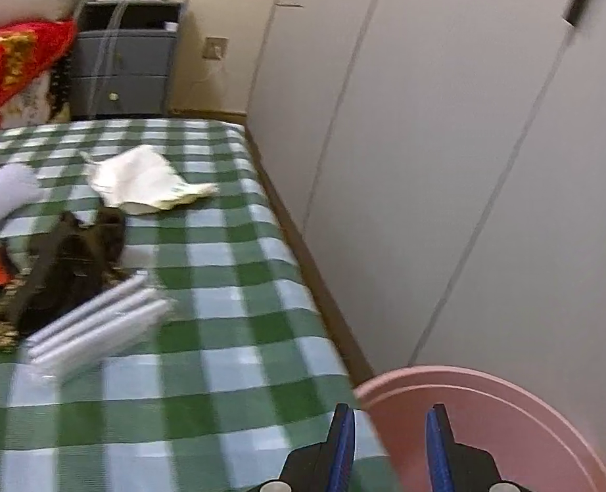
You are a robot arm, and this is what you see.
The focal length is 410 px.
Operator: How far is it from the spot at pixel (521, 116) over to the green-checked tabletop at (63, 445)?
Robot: 435 millimeters.
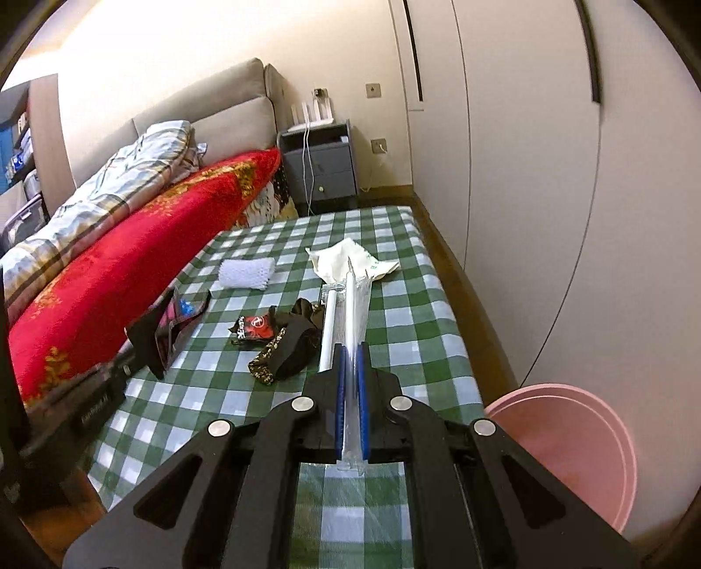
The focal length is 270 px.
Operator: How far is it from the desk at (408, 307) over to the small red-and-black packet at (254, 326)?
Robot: 192 millimeters.
